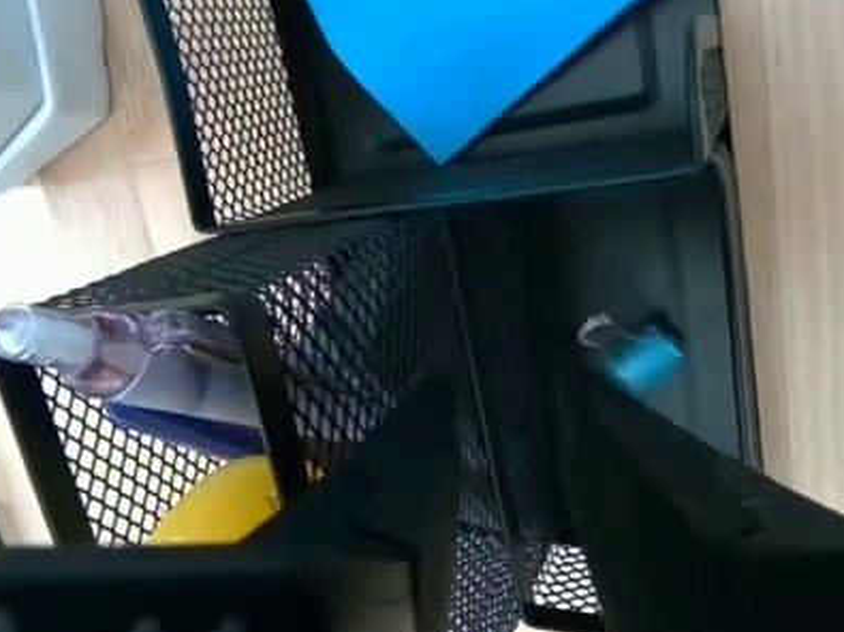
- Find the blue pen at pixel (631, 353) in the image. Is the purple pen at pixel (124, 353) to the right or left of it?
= left
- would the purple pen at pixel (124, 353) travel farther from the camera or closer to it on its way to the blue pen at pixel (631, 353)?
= farther
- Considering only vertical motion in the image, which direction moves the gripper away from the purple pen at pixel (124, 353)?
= down
